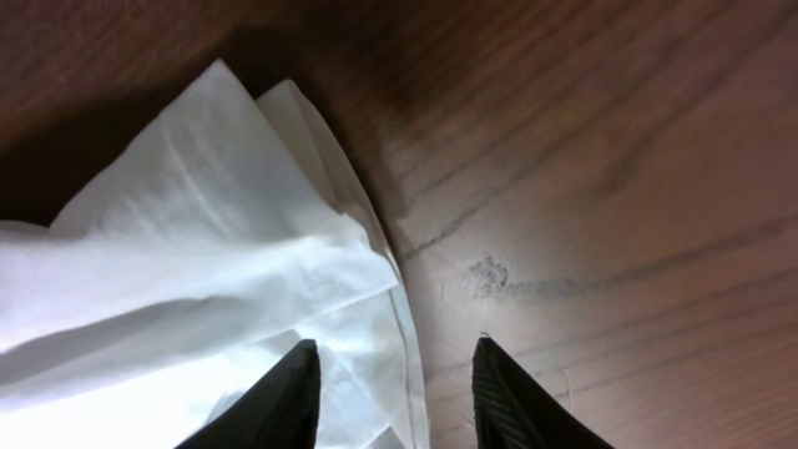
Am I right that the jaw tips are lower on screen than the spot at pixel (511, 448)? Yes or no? No.
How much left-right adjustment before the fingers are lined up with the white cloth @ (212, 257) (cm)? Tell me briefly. From here, 5.5 cm left.
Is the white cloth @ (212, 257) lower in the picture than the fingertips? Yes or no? No.
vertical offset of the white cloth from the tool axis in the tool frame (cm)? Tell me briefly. 1.1 cm up relative to the gripper axis.
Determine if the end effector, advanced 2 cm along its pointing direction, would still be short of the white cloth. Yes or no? Yes
